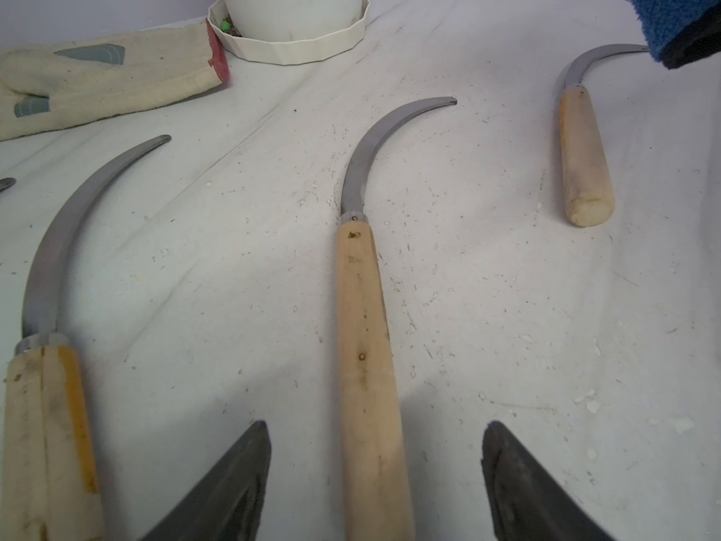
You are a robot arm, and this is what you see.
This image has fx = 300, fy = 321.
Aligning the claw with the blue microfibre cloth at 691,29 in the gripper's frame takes 142 mm right and 116 mm up.
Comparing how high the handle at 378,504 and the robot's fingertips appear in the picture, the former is lower.
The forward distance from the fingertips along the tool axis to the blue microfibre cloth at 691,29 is 108 mm.
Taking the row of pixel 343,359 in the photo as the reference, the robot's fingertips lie below it.
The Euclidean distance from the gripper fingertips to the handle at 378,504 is 19 mm.
